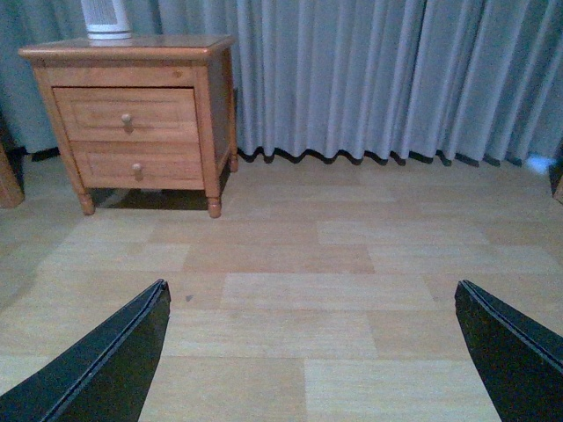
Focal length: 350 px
Work out how far pixel (x=274, y=363) is from the camera's viewpoint.
Answer:
about 68.0 centimeters
How much farther from the viewer is pixel (x=403, y=14) than pixel (x=45, y=258)?
Answer:
about 20.6 centimeters
Pixel (x=250, y=154) — depth?
Answer:
about 149.7 centimeters
Camera distance of pixel (x=134, y=174)?
Answer:
about 105.7 centimeters
What depth would a depth sensor at the camera report for pixel (x=530, y=177)?
Answer:
about 136.9 centimeters
